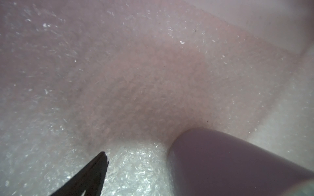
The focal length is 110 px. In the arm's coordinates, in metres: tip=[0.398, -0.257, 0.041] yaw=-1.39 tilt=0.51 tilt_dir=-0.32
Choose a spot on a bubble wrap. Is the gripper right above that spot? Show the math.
Bubble wrap: at (136, 85)
Spot straight below the gripper: (151, 145)
Gap right in the picture ≈ -0.015 m
Gap up in the picture ≈ 0.062 m
Picture right, in the arm's axes = (cos(yaw), sin(yaw)) = (cos(-1.39), sin(-1.39)) = (0.180, -0.984)
Picture up, in the arm's axes = (-sin(yaw), cos(yaw)) = (0.984, 0.180)
Move = gap right * picture right + gap up * picture up = -0.015 * (0.180, -0.984) + 0.062 * (0.984, 0.180) = (0.058, 0.026) m
New position = tip + move = (0.398, -0.257) + (0.058, 0.026) = (0.456, -0.231) m
Distance to move = sqrt(0.058^2 + 0.026^2) = 0.064 m
Lined up (within 0.02 m)? 0.064 >= 0.02, so no
